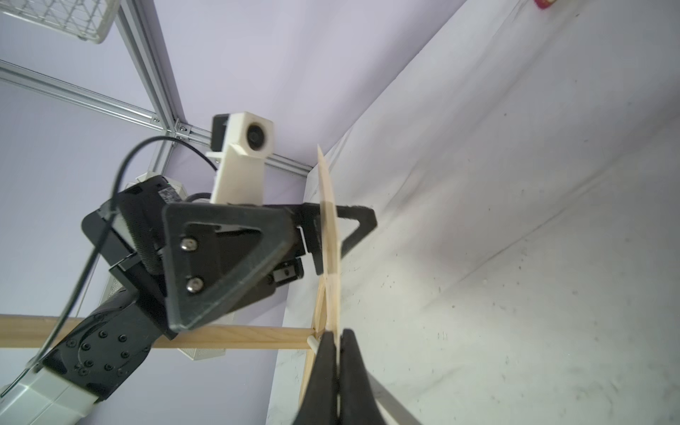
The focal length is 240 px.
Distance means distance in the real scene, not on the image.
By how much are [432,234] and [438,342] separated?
86 millimetres

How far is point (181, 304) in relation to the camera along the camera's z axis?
0.124 metres

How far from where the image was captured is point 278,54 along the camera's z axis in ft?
1.299

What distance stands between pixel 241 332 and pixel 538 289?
1.158 feet

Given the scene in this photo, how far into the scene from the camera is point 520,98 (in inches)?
7.02

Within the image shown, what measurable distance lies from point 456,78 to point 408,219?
14.4cm

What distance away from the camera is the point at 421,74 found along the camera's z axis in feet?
0.994

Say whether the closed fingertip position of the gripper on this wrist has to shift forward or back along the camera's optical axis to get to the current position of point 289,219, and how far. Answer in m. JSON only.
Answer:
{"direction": "forward", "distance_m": 0.018}

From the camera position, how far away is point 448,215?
21.6cm

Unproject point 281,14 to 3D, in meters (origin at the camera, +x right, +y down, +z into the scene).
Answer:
(-0.077, -0.252, 0.333)

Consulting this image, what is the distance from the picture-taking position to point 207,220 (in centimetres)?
12.6

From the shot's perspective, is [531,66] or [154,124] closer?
[531,66]

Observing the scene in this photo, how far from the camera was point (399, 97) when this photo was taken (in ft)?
1.119

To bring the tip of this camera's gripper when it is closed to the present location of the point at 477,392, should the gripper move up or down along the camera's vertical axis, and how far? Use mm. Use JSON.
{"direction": "down", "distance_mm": 66}

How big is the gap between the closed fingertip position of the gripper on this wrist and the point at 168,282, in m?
0.096

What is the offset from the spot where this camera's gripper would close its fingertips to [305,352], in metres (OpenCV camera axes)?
(-0.058, 0.206, 0.358)

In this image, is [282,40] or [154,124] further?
[154,124]

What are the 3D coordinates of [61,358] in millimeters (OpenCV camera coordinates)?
(-211, 109, 183)

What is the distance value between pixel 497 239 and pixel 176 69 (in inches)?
22.88

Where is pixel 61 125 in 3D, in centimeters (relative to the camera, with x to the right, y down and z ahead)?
(-65.3, -18.1, 56.6)

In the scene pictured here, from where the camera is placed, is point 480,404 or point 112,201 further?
point 112,201

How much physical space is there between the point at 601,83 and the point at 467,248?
12.1cm

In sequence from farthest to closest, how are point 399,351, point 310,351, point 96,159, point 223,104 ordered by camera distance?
point 96,159, point 223,104, point 310,351, point 399,351

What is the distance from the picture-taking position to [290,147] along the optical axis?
27.06 inches

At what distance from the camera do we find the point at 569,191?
13.9cm

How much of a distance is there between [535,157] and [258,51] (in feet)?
1.348

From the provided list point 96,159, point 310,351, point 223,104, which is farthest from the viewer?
point 96,159
